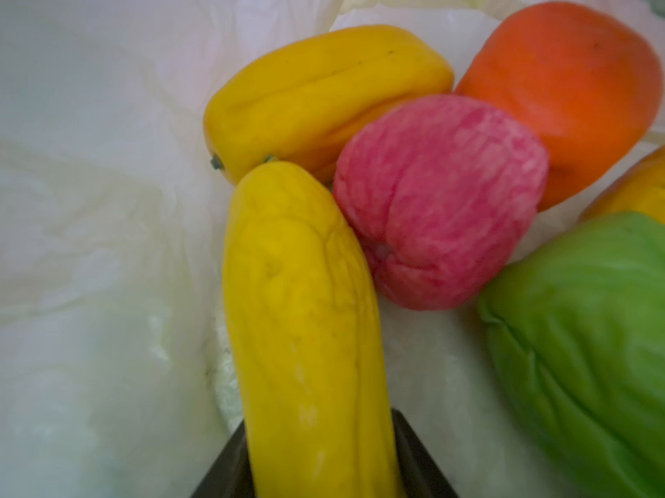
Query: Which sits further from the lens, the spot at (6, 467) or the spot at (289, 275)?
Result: spot at (6, 467)
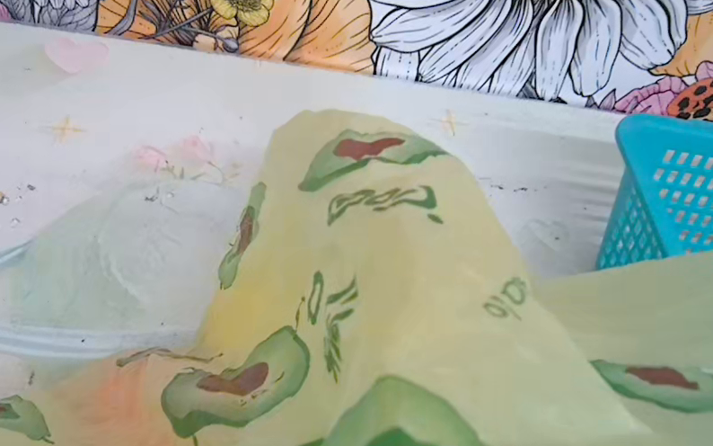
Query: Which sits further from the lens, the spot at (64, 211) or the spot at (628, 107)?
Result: spot at (628, 107)
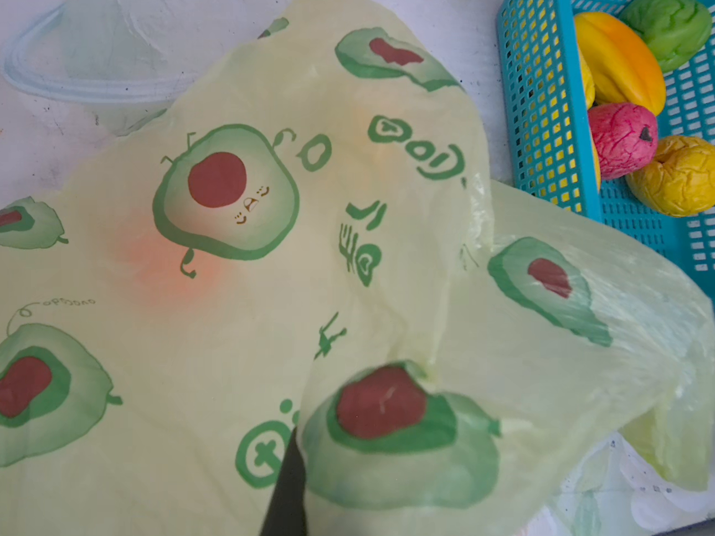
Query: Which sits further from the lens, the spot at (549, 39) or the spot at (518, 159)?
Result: spot at (518, 159)
